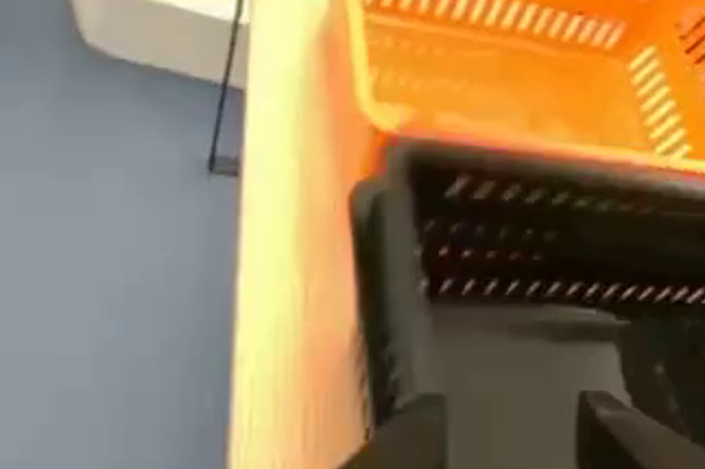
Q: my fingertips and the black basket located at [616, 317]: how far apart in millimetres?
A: Around 142 millimetres
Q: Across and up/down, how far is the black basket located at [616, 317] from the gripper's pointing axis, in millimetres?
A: Right: 49 millimetres, down: 36 millimetres
